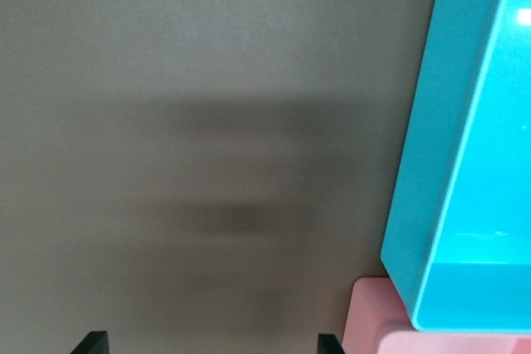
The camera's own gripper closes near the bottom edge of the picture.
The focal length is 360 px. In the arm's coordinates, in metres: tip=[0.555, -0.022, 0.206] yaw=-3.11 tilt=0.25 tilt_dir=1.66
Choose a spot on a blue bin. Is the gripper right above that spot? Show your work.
Blue bin: at (445, 174)
Where the gripper would land: (223, 198)
Gap right in the picture ≈ 0.167 m
Gap up in the picture ≈ 0.045 m
Picture right, in the arm's axes = (cos(yaw), sin(yaw)) = (cos(-3.11), sin(-3.11)) = (-1.000, -0.032)
Picture up, in the arm's axes = (-sin(yaw), cos(yaw)) = (0.032, -1.000)
Move = gap right × picture right + gap up × picture up = 0.167 × (-1.000, -0.032) + 0.045 × (0.032, -1.000) = (-0.166, -0.050) m
New position = tip + move = (0.555, -0.022) + (-0.166, -0.050) = (0.389, -0.072) m
Length of the move = √((-0.166)² + (-0.050)²) = 0.173 m
Lined up (within 0.02 m)? 0.173 ≥ 0.02, so no
